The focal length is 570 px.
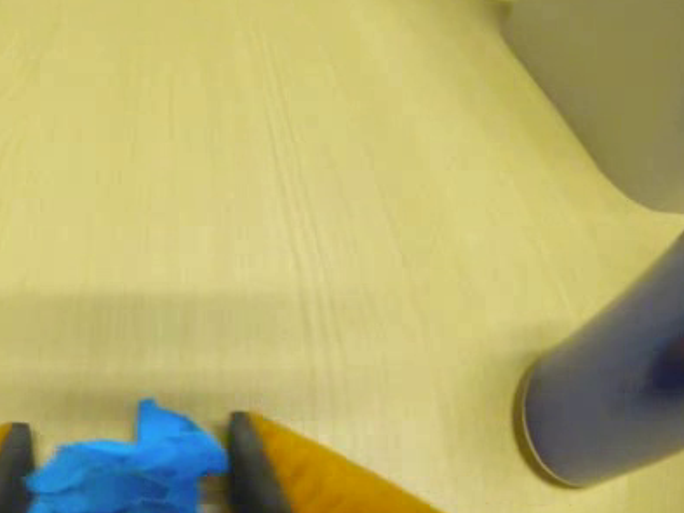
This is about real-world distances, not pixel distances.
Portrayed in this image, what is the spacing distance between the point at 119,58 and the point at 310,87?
0.318 feet

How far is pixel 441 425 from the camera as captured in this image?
0.552 feet

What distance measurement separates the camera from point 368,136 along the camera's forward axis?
0.243 metres

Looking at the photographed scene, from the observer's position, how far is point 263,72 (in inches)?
10.08

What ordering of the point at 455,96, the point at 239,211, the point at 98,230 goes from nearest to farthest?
the point at 98,230 → the point at 239,211 → the point at 455,96

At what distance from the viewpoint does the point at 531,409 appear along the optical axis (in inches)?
6.70

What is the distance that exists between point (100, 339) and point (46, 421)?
0.109 feet

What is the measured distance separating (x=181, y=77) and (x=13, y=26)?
0.366 ft

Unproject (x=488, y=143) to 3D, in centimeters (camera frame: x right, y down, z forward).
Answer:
(7.6, -5.9, 26.5)

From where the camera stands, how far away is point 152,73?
0.773 ft

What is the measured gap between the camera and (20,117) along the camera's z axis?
19.6 centimetres

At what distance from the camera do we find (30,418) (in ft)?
0.430

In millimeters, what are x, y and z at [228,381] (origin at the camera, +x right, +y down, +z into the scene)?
(-31, 42, 158)

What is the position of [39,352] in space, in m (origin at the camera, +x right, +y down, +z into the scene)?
(-0.087, 0.035, 0.143)

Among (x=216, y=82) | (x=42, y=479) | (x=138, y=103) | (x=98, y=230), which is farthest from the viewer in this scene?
(x=216, y=82)

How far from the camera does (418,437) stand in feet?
0.537

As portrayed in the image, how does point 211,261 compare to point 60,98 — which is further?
point 60,98

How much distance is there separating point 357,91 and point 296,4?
104mm

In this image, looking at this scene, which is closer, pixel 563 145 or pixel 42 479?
pixel 42 479

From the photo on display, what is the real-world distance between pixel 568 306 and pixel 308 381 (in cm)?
11.6

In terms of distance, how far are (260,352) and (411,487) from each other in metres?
0.068

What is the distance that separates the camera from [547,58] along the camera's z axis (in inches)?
11.95

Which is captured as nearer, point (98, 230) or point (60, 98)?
point (98, 230)
